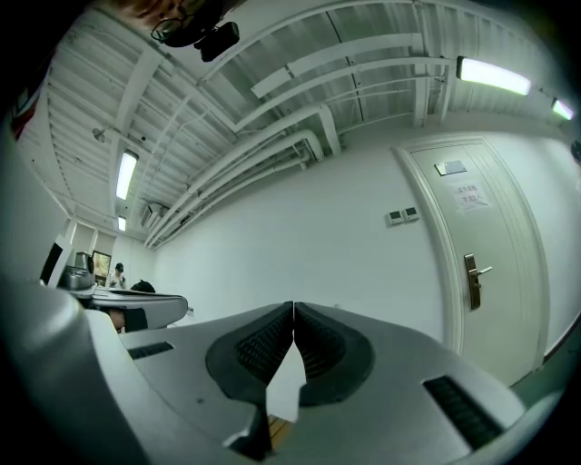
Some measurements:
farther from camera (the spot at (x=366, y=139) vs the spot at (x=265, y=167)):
spot at (x=265, y=167)
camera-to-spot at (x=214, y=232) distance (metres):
1.88
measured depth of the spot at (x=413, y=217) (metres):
0.76
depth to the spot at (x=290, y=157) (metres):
1.44
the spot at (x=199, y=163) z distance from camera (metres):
1.61
